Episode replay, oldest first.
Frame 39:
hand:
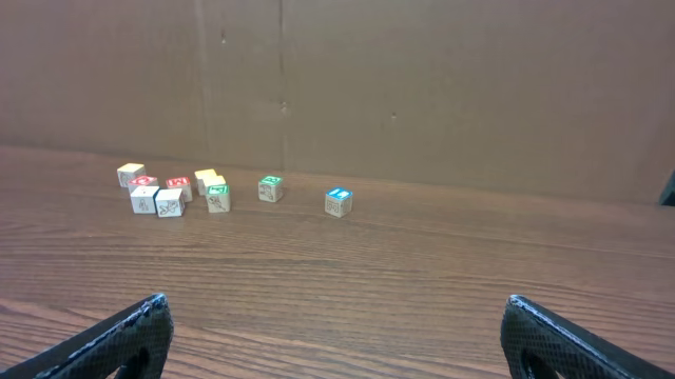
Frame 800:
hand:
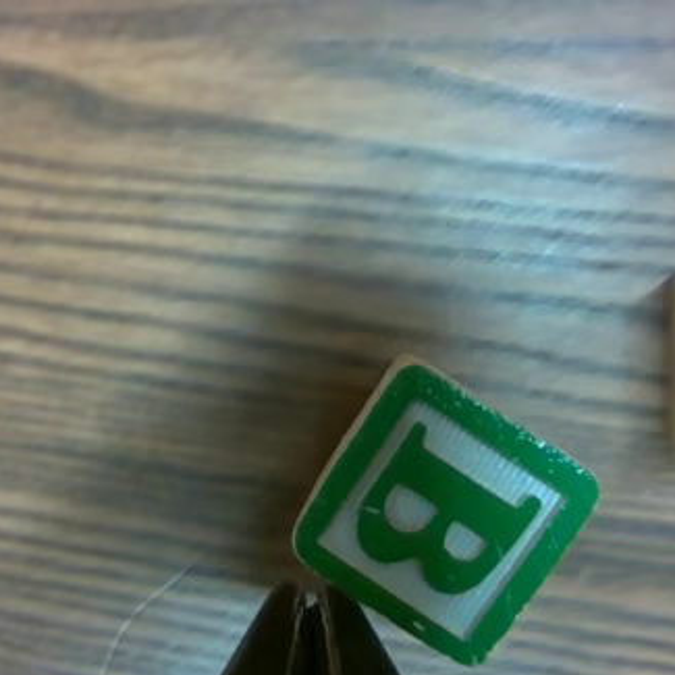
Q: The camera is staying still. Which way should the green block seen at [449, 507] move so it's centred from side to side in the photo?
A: left
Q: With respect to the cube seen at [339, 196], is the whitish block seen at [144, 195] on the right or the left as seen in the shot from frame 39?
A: left
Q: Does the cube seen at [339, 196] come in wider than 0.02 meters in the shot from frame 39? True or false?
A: true
